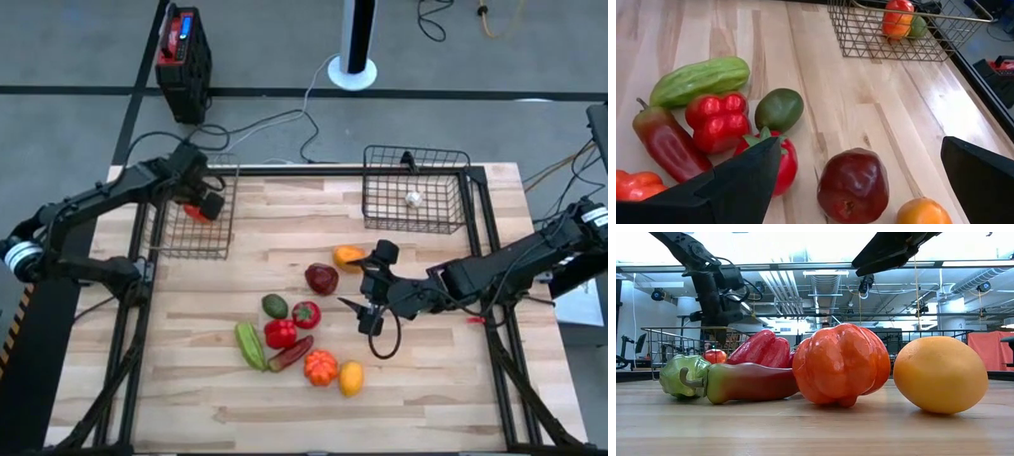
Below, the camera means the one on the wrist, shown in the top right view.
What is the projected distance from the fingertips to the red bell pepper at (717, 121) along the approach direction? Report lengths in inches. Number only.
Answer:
5.0
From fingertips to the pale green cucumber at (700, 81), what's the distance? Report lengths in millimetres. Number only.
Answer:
275
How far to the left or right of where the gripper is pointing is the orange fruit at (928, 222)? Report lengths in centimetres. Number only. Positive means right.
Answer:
7.2
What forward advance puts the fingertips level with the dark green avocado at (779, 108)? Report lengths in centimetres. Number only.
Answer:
18.4
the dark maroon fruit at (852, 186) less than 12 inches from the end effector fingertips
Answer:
yes
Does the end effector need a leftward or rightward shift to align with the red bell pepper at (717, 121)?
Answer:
left
